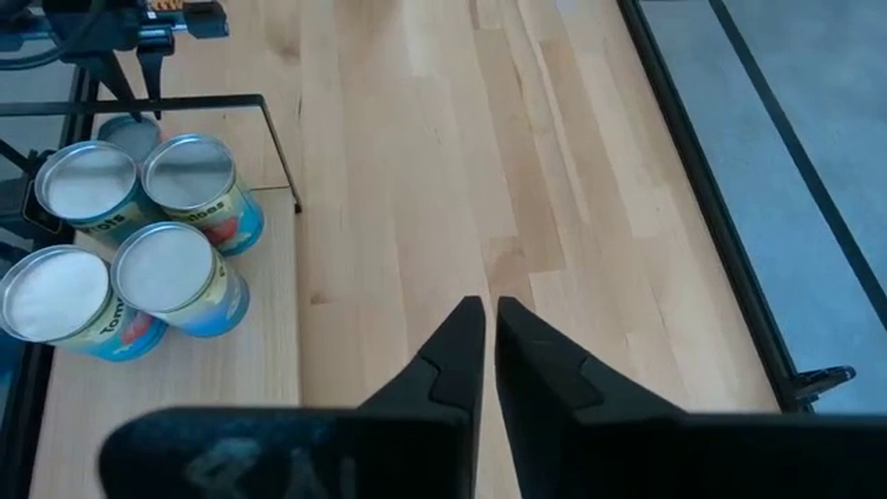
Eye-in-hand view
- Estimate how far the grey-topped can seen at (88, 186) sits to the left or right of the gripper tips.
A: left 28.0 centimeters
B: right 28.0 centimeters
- A
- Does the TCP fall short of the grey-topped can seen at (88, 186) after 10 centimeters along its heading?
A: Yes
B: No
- A
